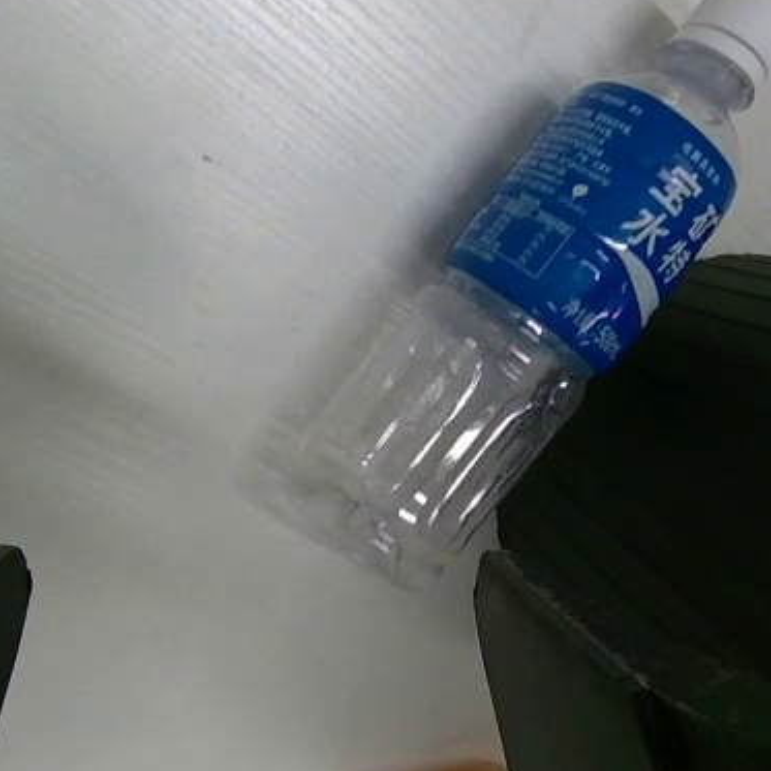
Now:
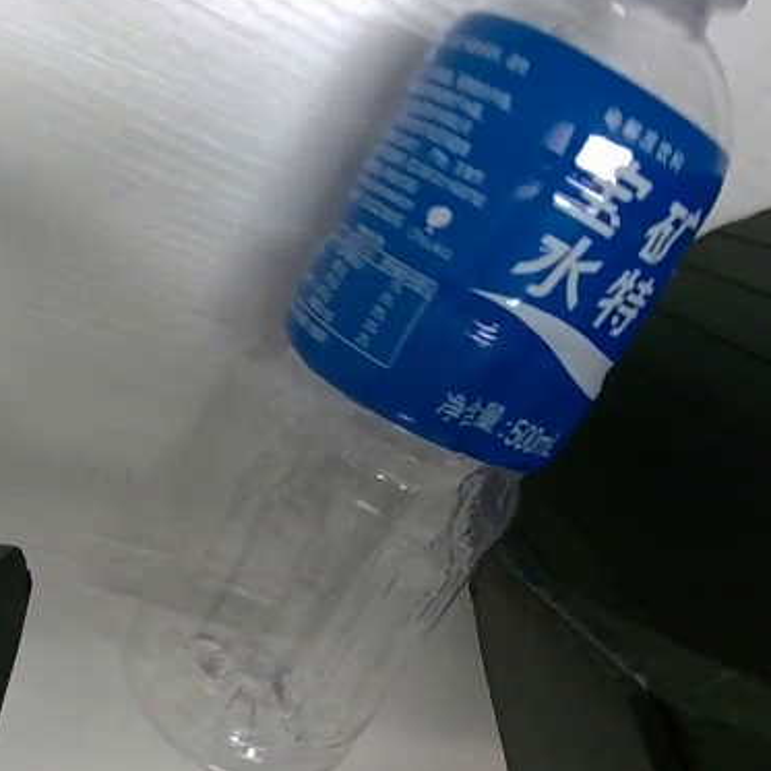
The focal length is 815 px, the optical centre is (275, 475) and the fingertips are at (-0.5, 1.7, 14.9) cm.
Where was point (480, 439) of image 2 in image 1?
[580, 335]
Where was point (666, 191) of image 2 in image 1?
[708, 195]
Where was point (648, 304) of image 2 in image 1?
[684, 269]
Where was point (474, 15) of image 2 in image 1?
[601, 83]
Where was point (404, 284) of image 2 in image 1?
[552, 228]
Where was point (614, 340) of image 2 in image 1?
[664, 285]
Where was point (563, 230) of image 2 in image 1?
[652, 207]
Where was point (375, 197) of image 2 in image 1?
[533, 178]
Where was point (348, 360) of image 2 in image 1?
[508, 272]
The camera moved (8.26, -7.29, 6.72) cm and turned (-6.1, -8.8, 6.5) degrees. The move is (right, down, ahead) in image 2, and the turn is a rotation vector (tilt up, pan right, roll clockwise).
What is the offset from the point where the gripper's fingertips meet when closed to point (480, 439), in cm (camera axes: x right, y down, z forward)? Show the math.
Match in image 1: (580, 335)
Lens distortion: small
Corrected for the turn = (580, 335) rotated by (6.1, 8.8, -6.5) degrees = (718, 185)
Parallax in y = 185 − 439 = -254 px
Pixels from centre = 185 − 475 = -290 px
Depth = (focal length × move down − pixels from centre × move ahead) / parallax = (815 × (-7.29) − (-290) × 6.72) / (-254) = (-5941.35 − (-1948.8)) / (-254) = -3992.55 / (-254) = 15.7 cm
Right of the camera = (x − centre x) × depth / focal length = (480 − 275) × 15.7 / 815 = 3.9 cm
Down from the camera = (y − centre y) × depth / focal length = (439 − 475) × 15.7 / 815 = -0.7 cm
Offset = (right, down, depth) − fingertips = (3.9, -0.7, 15.7) − (-0.5, 1.7, 14.9) = (4.4, -2.4, 0.8) cm
Is that point where the fingertips would close? no
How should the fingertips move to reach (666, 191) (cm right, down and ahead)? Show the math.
Match in image 1: (708, 195)
Lens distortion: small
Corrected for the turn = (708, 195) rotated by (6.1, 8.8, -6.5) degrees = (865, -5)
Parallax in x = 865 − 666 = 199 px
Pixels from centre = 865 − 275 = 590 px
Depth = (focal length × move right − pixels from centre × move ahead) / parallax = (815 × 8.26 − 590 × 6.72) / 199 = (6731.9 − 3964.8) / 199 = 2767.1 / 199 = 13.9 cm
Right of the camera = (x − centre x) × depth / focal length = (666 − 275) × 13.9 / 815 = 6.7 cm
Down from the camera = (y − centre y) × depth / focal length = (191 − 475) × 13.9 / 815 = -4.8 cm
Offset = (right, down, depth) − fingertips = (6.7, -4.8, 13.9) − (-0.5, 1.7, 14.9) = (7.2, -6.5, -1.0) cm
Is that point where the fingertips would close? no
